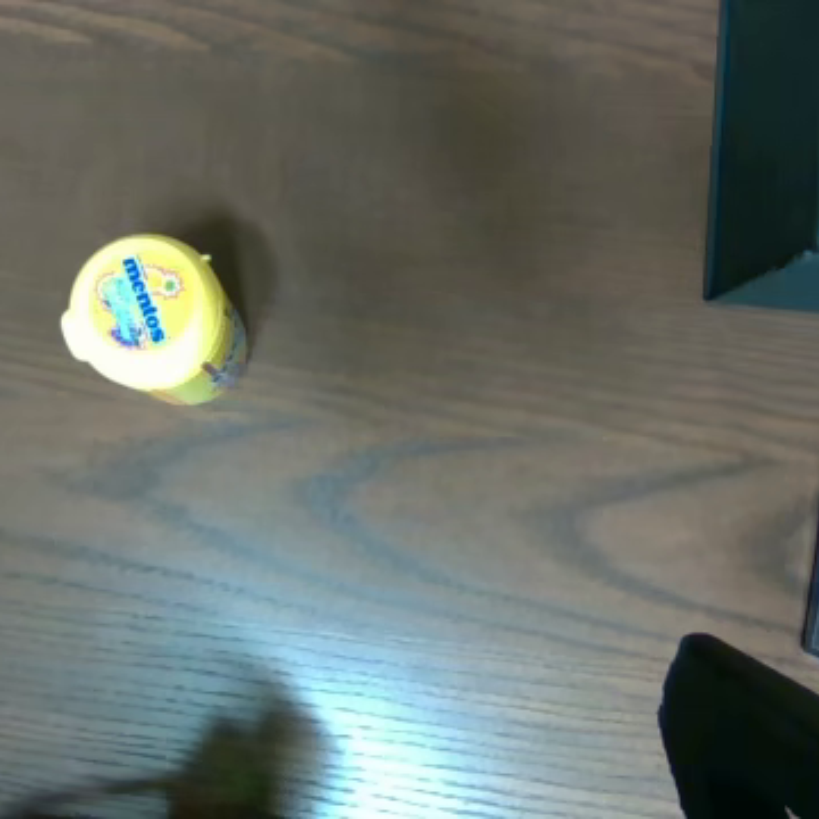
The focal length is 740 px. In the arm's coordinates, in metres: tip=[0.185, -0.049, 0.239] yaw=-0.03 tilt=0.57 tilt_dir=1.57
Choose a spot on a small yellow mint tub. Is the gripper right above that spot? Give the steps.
Small yellow mint tub: at (153, 326)
Going straight down, the gripper lands at: (323, 542)
Error right in the image ≈ -0.059 m
Error up in the image ≈ 0.080 m
Image right, in the arm's axes = (cos(yaw), sin(yaw)) = (cos(-0.03), sin(-0.03)) = (1.000, -0.030)
Image up, in the arm's axes = (-sin(yaw), cos(yaw)) = (0.030, 1.000)
Move = error right × image right + error up × image up = -0.059 × (1.000, -0.030) + 0.080 × (0.030, 1.000) = (-0.057, 0.082) m
Goal = tip + move = (0.185, -0.049) + (-0.057, 0.082) = (0.128, 0.033) m
Distance to move = √((-0.057)² + 0.082²) = 0.100 m
Lined up (within 0.02 m)? 0.100 ≥ 0.02, so no
